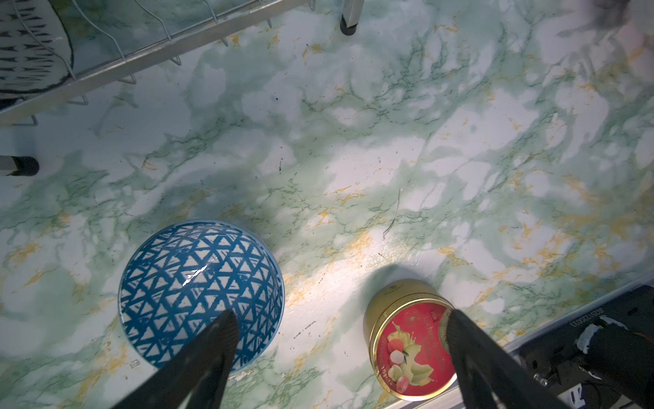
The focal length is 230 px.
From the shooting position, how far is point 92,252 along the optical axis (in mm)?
209

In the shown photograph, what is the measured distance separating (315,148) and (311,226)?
74mm

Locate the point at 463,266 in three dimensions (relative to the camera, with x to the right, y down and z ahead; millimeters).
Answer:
(143, 79, 261)

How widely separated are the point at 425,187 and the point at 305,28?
0.624 ft

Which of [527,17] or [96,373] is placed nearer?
[96,373]

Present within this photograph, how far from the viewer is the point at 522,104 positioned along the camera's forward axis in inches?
9.97

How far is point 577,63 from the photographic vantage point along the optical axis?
0.258 m

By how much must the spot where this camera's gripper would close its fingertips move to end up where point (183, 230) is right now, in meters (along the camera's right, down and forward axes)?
(-0.120, -0.023, 0.082)

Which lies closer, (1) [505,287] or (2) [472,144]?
(2) [472,144]

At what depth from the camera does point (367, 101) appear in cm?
23.0

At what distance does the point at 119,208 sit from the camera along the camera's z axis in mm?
208

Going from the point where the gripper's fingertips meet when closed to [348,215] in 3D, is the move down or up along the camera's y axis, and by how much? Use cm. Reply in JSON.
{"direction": "up", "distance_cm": 2.8}

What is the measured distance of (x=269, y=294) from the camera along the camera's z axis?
196mm

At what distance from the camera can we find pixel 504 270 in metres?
0.269

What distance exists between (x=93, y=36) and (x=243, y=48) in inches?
4.78

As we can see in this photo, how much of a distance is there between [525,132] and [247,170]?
30.2 cm

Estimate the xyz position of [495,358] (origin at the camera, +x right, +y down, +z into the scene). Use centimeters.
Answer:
(4.7, 4.6, 6.8)

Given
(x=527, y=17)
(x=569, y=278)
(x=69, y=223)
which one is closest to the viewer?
(x=69, y=223)

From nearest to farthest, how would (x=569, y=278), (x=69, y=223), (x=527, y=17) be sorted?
(x=69, y=223) < (x=527, y=17) < (x=569, y=278)

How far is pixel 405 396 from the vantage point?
220 mm

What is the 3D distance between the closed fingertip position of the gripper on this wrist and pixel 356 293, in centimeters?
16.1

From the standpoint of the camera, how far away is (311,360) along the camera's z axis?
24.7 cm

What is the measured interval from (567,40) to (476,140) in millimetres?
150

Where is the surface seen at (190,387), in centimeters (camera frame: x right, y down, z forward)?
(-4.5, 5.6, 7.0)

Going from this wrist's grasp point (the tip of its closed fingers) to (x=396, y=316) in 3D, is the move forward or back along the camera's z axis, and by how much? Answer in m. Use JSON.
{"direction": "forward", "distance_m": 0.115}

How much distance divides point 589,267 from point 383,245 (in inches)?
10.61
